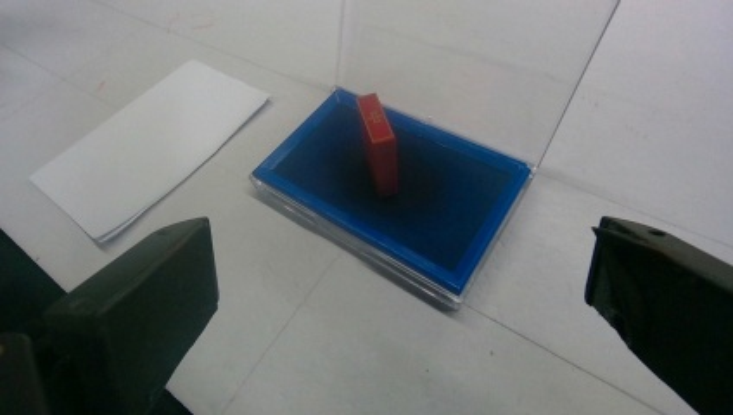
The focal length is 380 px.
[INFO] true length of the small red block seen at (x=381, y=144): 5 cm
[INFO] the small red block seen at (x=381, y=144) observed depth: 16 cm
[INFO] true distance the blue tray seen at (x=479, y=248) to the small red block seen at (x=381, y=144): 7 cm
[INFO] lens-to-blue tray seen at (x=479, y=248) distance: 18 cm
